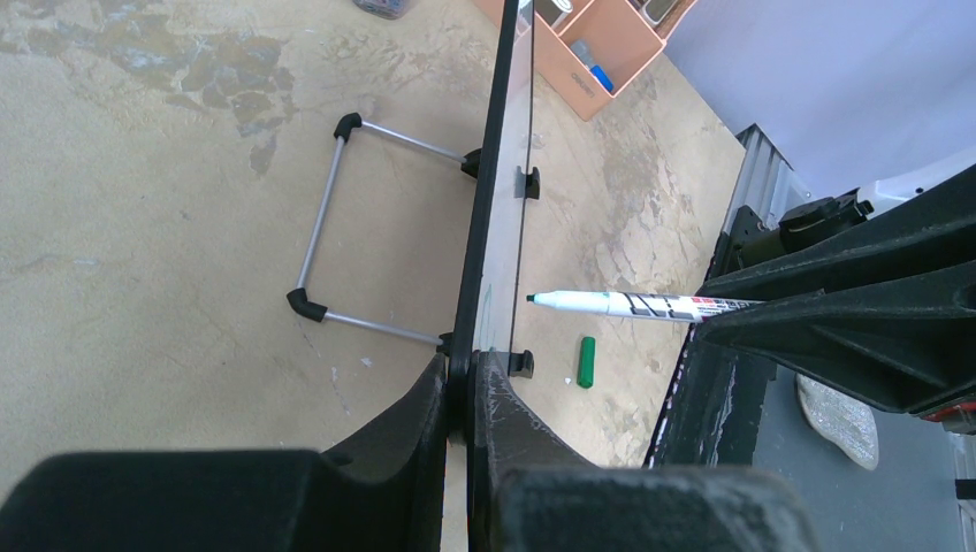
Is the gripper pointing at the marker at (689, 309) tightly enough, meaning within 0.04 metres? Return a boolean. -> false
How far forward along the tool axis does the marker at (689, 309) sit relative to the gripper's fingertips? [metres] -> Something like 0.039 metres.
